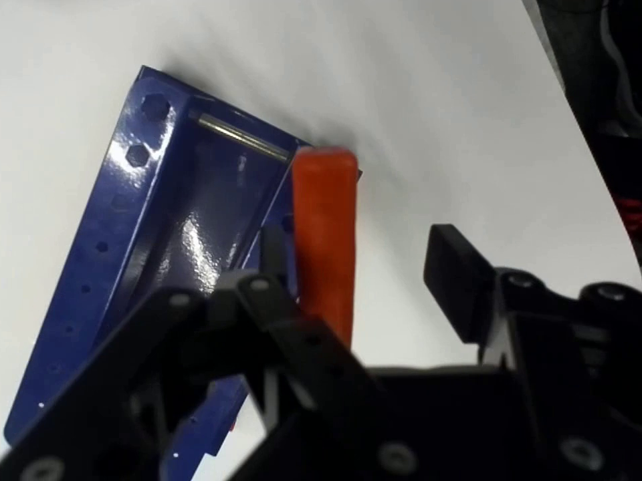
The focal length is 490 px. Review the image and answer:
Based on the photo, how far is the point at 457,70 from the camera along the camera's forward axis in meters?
0.314

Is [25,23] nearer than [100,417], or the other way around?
[100,417]

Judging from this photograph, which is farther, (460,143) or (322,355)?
(460,143)

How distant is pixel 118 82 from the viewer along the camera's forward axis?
1.012ft

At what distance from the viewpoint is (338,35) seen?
30.9cm

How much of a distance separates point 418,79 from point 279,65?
0.289 feet

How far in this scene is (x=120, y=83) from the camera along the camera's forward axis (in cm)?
30.9

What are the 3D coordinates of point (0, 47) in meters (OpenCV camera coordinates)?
(-0.206, -0.125, 0.302)

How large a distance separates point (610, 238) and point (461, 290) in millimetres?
221

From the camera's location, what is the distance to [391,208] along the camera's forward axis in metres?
0.325

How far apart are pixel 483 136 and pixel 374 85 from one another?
7.6 cm

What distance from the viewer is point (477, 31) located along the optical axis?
0.311 meters

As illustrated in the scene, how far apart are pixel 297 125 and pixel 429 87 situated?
8.6 centimetres

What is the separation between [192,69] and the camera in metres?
0.308

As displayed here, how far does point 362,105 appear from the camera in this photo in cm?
31.7

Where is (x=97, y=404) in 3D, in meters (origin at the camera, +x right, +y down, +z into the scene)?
(-0.038, 0.028, 0.082)
